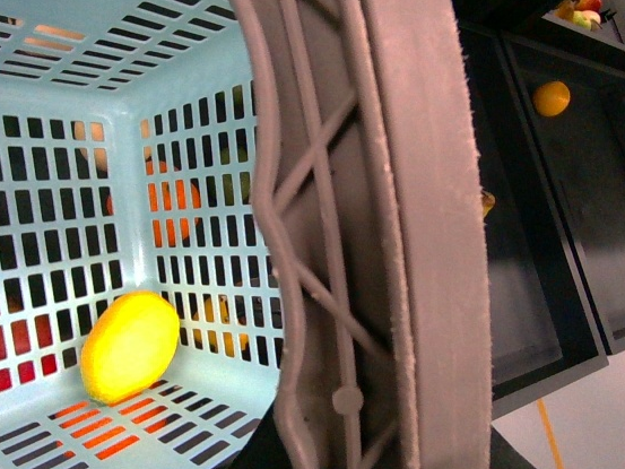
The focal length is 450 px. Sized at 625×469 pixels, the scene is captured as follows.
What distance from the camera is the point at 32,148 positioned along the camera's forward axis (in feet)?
0.95

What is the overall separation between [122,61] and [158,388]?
210 mm

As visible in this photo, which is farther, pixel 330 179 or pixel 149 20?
pixel 149 20

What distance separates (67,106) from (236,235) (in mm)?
144

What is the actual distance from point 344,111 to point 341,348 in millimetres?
37

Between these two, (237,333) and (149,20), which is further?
(237,333)

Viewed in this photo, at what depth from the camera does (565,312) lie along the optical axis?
0.86m

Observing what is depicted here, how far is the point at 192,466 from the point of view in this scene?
0.24 metres

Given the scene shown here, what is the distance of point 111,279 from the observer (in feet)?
1.03

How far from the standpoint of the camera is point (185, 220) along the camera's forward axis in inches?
13.27

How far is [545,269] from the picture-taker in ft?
2.91

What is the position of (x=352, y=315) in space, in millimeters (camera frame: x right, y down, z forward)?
(7, 13, 74)

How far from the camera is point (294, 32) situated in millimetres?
72

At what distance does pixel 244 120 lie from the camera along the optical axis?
0.26 m

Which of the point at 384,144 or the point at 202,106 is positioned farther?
the point at 202,106

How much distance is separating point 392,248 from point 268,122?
0.03 metres

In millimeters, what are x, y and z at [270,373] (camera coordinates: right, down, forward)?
(-27, 90, 290)

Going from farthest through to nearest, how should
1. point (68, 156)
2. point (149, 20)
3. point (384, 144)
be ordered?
point (68, 156), point (149, 20), point (384, 144)

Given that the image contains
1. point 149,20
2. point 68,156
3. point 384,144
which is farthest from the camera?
point 68,156

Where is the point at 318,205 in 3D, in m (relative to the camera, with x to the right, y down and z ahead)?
(0.001, -0.005, 0.074)

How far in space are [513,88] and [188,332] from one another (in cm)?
91.2

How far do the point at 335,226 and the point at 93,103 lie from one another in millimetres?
300

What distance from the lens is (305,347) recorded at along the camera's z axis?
74 mm
